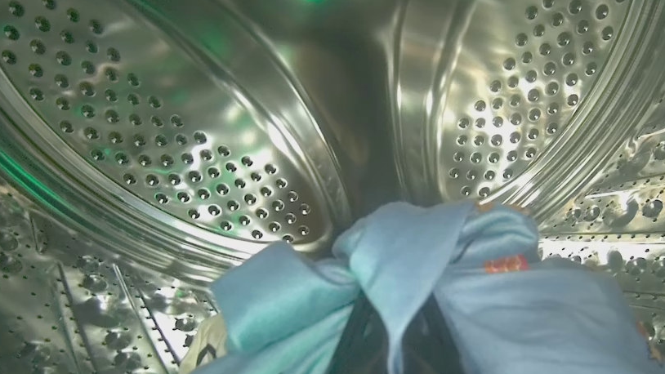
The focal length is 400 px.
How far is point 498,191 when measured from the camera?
0.990 ft

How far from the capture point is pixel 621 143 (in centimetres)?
26.4

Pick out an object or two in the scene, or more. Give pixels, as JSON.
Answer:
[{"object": "steel drum", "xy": [129, 91]}]

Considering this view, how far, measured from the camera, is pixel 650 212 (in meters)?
0.232

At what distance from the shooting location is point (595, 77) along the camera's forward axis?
0.264 meters

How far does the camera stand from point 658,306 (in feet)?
0.668

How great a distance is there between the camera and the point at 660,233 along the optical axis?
0.221 m

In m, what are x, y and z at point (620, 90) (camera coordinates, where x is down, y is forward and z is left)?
(-0.071, 0.261, -0.205)

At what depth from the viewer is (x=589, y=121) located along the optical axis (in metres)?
0.275

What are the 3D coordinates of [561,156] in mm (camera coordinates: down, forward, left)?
(-24, 288, -175)

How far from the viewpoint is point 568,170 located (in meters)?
0.288
